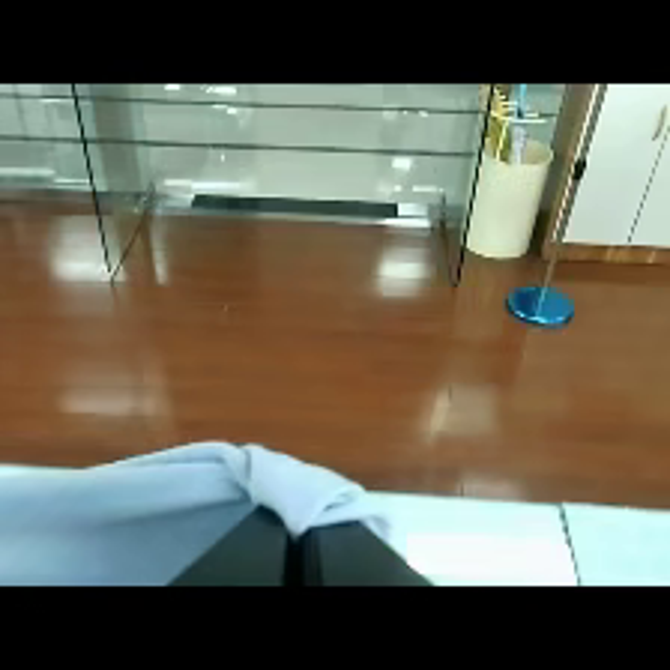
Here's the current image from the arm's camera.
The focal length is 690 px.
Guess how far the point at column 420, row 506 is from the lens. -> around 35.1 in
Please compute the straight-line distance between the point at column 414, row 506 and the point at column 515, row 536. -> around 5.1 in
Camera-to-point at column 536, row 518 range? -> around 34.4 in
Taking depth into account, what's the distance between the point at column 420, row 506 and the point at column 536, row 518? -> around 5.8 in
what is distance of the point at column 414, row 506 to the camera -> around 35.0 in
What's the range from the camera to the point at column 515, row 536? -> around 33.6 in
